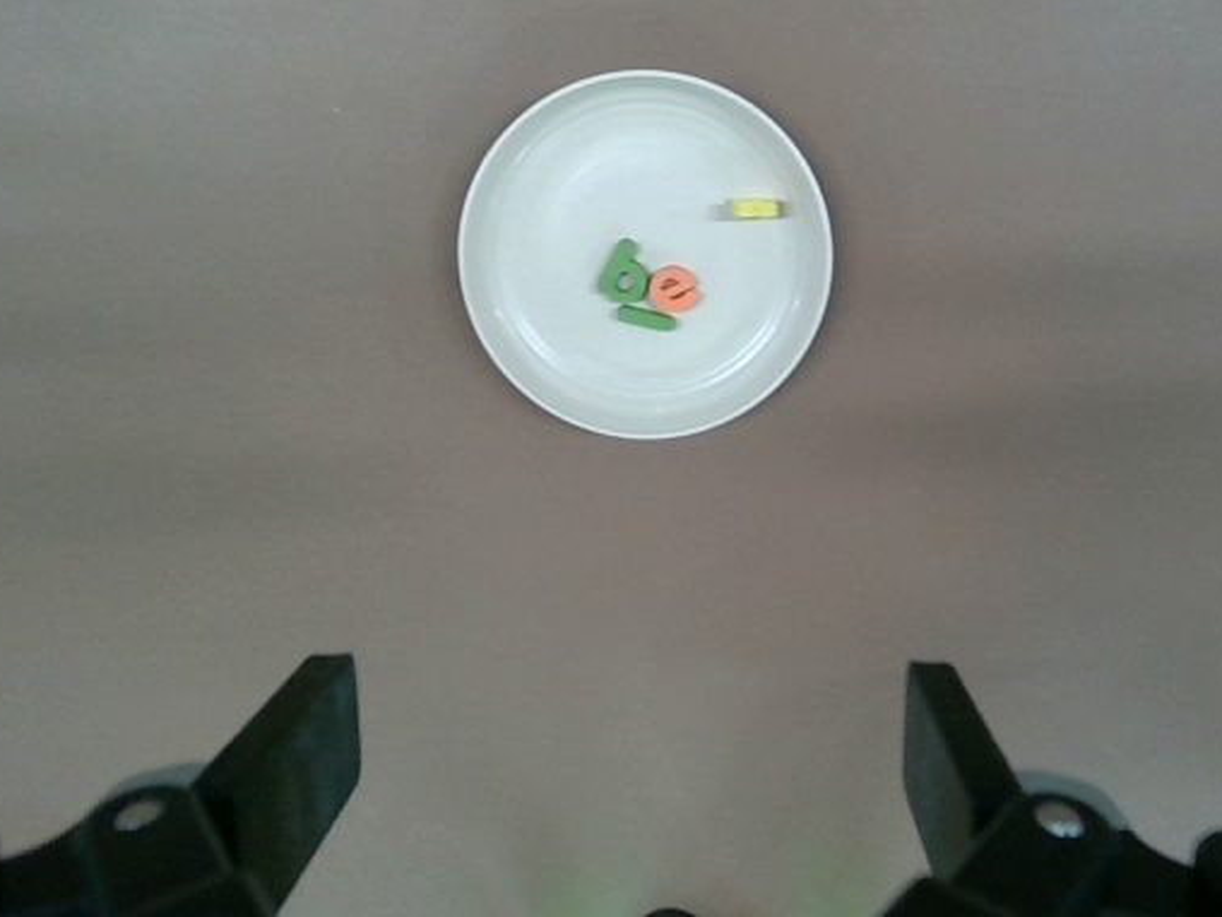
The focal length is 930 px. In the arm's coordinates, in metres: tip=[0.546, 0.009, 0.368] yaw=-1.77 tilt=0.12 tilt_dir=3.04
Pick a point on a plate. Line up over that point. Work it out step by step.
Plate: at (643, 157)
Spot straight below the gripper: (666, 297)
Offset right in the image ≈ -0.010 m
Offset up in the image ≈ 0.075 m
Image right, in the arm's axes = (cos(yaw), sin(yaw)) = (cos(-1.77), sin(-1.77)) = (-0.198, -0.980)
Image up, in the arm's axes = (-sin(yaw), cos(yaw)) = (0.980, -0.198)
Move = offset right × image right + offset up × image up = -0.010 × (-0.198, -0.980) + 0.075 × (0.980, -0.198) = (0.075, -0.005) m
Goal = tip + move = (0.546, 0.009) + (0.075, -0.005) = (0.621, 0.004) m
Distance to move = √(0.075² + (-0.005)²) = 0.075 m
Lined up to begin with (within 0.02 m)? 0.075 ≥ 0.02, so no
